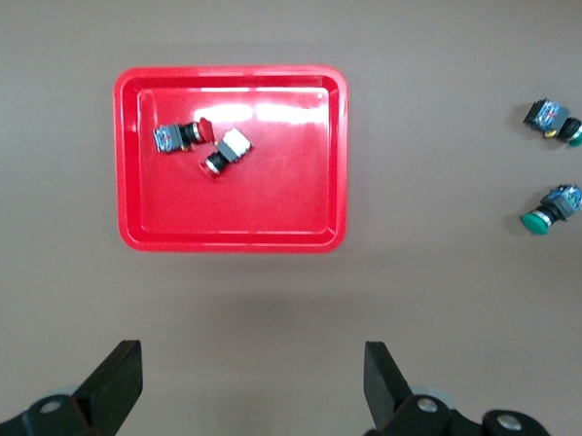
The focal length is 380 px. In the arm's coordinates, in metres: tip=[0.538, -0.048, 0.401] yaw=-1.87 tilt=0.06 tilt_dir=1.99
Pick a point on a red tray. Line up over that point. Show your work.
Red tray: pixel (276, 201)
Spot straight below the gripper: (284, 212)
Offset right in the picture ~ -0.012 m
Offset up in the picture ~ 0.017 m
Picture right, in the arm's axes = (cos(yaw), sin(yaw)) = (cos(-1.87), sin(-1.87)) = (-0.295, -0.956)
Picture up, in the arm's axes = (-sin(yaw), cos(yaw)) = (0.956, -0.295)
Move = offset right * picture right + offset up * picture up = -0.012 * (-0.295, -0.956) + 0.017 * (0.956, -0.295) = (0.020, 0.006) m
Target = tip + move = (0.538, -0.048) + (0.020, 0.006) = (0.558, -0.042) m
Length of the move = sqrt(0.020**2 + 0.006**2) = 0.021 m
Lined up before the move (within 0.02 m)? 0.021 >= 0.02, so no
